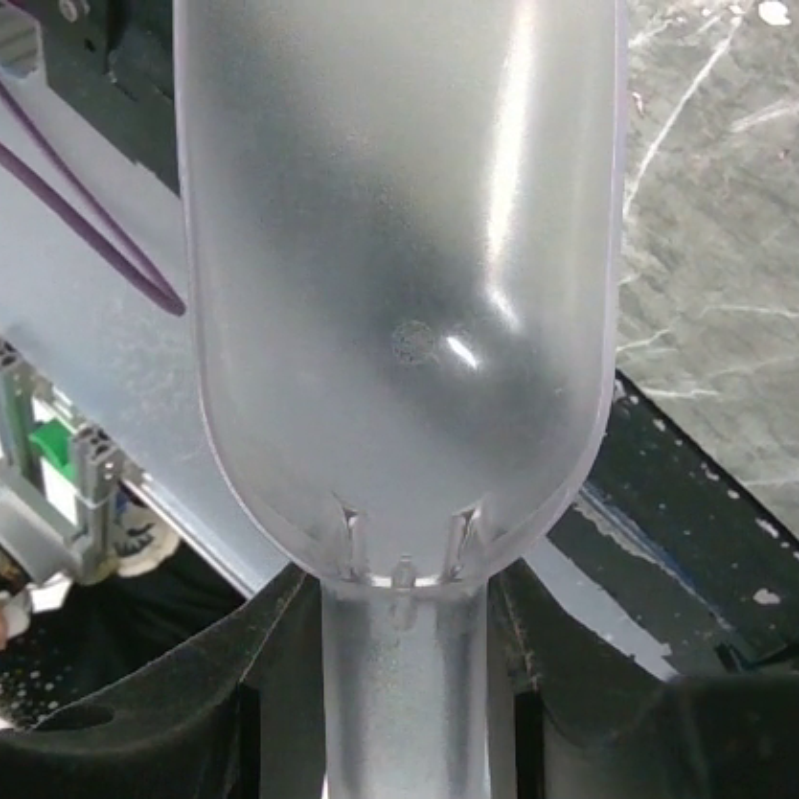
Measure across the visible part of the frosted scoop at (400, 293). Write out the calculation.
True size ≈ 5.9 cm
Endpoints: (192, 293), (614, 293)
Size in pixels = 614 - 192 = 422 px
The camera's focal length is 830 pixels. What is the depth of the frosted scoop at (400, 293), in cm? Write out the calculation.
Depth = focal length * true size / size in pixels = 830 * 5.9 / 422 = 11.6 cm
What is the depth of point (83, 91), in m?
0.418
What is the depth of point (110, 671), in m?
1.081
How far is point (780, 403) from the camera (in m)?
0.292
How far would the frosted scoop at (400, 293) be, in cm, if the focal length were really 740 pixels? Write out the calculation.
Depth = focal length * true size / size in pixels = 740 * 5.9 / 422 = 10.3 cm
